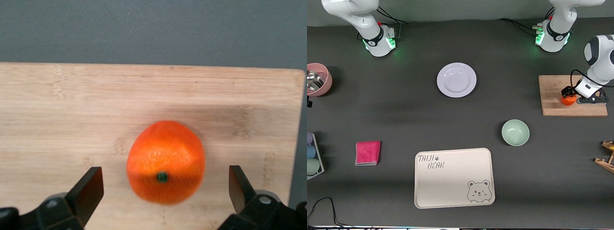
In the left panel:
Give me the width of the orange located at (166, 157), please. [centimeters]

6.6 cm wide.

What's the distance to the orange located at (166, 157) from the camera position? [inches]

It's about 6.7 in away.

